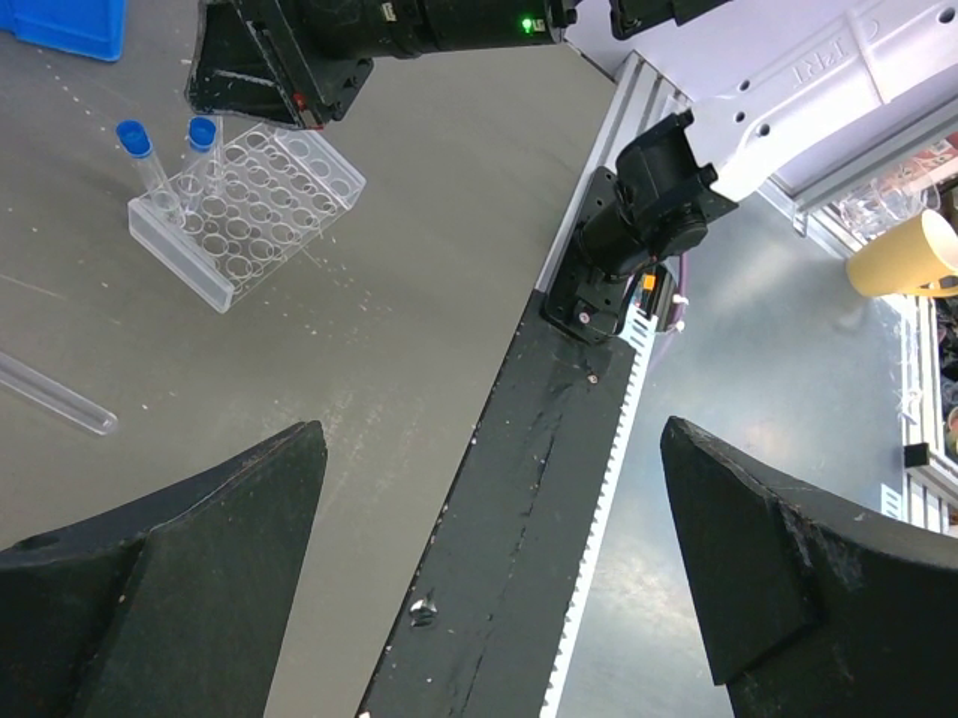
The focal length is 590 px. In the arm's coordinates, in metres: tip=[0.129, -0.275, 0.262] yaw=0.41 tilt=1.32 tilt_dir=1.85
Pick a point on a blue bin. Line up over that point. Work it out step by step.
Blue bin: pixel (71, 26)
Where the gripper would land: (307, 541)
Gap right in the picture ≈ -0.192 m
Gap up in the picture ≈ 0.297 m
Picture right, in the arm's axes = (cos(yaw), sin(yaw)) = (cos(0.41), sin(0.41)) = (0.917, 0.399)
Picture up, in the arm's axes = (-sin(yaw), cos(yaw)) = (-0.399, 0.917)
Move = gap right × picture right + gap up × picture up = -0.192 × (0.917, 0.399) + 0.297 × (-0.399, 0.917) = (-0.295, 0.196) m
Goal = tip + move = (0.129, -0.275) + (-0.295, 0.196) = (-0.166, -0.079) m
Distance to move = √((-0.295)² + 0.196²) = 0.354 m
Lined up before the move (within 0.02 m)? 0.354 ≥ 0.02, so no
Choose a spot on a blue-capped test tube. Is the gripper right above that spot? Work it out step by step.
Blue-capped test tube: pixel (130, 133)
Where the gripper would land: (307, 541)
Gap right in the picture ≈ -0.130 m
Gap up in the picture ≈ 0.178 m
Picture right, in the arm's axes = (cos(yaw), sin(yaw)) = (cos(0.41), sin(0.41)) = (0.917, 0.399)
Picture up, in the arm's axes = (-sin(yaw), cos(yaw)) = (-0.399, 0.917)
Move = gap right × picture right + gap up × picture up = -0.130 × (0.917, 0.399) + 0.178 × (-0.399, 0.917) = (-0.190, 0.111) m
Goal = tip + move = (0.129, -0.275) + (-0.190, 0.111) = (-0.061, -0.164) m
Distance to move = √((-0.190)² + 0.111²) = 0.220 m
Lined up (within 0.02 m)? 0.220 ≥ 0.02, so no
